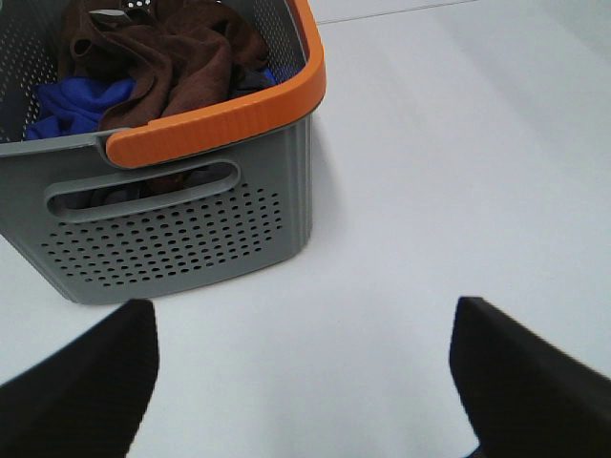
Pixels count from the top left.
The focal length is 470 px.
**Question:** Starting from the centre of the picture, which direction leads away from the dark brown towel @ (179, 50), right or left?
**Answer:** right

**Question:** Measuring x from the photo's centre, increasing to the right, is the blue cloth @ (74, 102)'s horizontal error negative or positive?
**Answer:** negative

